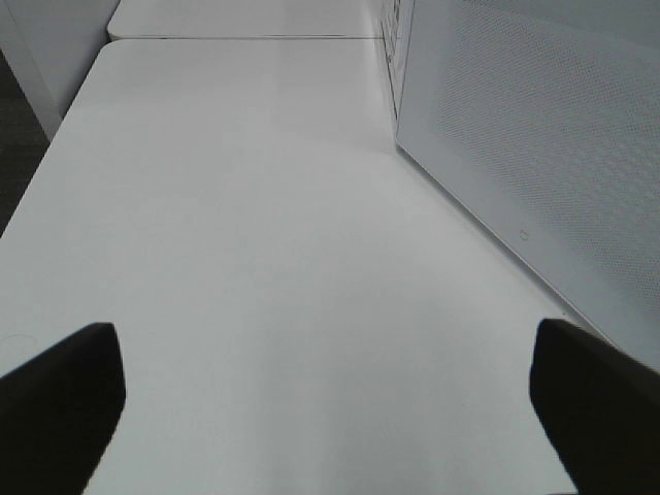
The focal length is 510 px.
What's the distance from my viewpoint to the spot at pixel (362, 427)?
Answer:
344 millimeters
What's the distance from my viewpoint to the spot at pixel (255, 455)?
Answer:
331 millimeters
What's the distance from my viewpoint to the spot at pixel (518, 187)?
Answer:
399 millimeters
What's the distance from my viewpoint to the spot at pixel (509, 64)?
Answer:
361 millimeters
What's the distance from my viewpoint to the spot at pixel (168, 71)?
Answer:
645 millimeters
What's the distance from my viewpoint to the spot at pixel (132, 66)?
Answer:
654 millimeters
